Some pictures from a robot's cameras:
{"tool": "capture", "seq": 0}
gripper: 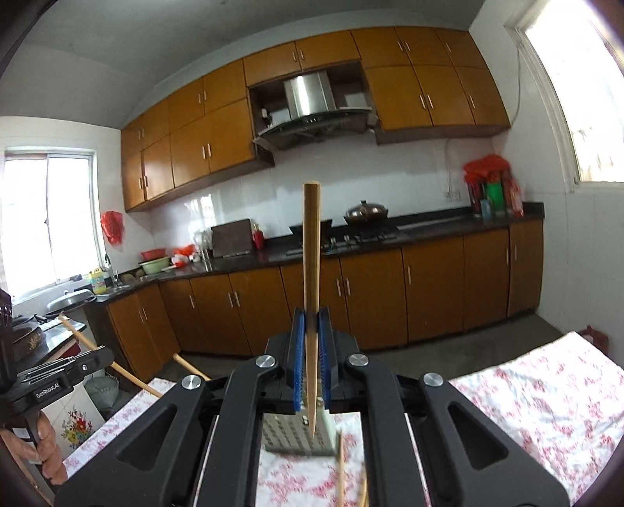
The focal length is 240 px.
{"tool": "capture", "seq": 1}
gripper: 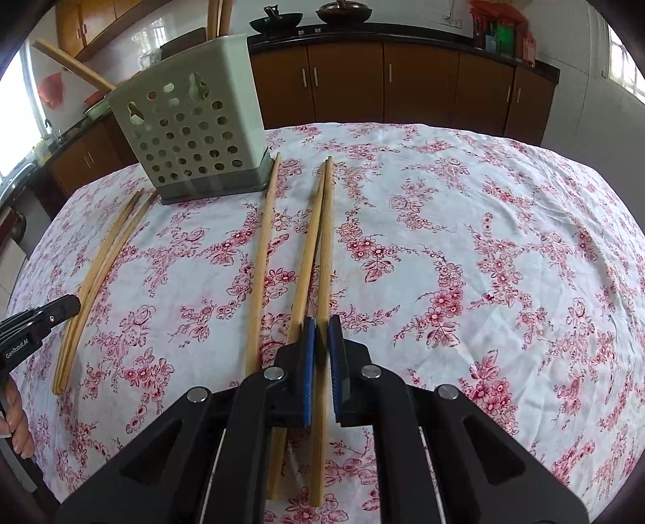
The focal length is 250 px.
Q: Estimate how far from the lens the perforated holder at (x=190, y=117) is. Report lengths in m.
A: 0.151
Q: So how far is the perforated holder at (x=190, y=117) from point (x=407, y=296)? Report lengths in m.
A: 0.202
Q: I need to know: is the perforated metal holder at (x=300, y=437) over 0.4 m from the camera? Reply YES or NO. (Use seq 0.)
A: NO.
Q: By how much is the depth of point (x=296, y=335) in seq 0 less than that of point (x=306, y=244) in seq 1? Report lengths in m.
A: 0.071
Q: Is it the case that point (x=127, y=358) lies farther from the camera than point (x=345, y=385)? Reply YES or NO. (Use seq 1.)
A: YES.
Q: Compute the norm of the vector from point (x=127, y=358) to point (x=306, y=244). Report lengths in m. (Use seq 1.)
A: 0.149
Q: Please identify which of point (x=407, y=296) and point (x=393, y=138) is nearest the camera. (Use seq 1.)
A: point (x=407, y=296)
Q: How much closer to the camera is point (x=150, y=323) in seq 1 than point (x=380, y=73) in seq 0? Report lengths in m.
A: 1.161
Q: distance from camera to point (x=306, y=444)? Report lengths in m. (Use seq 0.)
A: 0.286
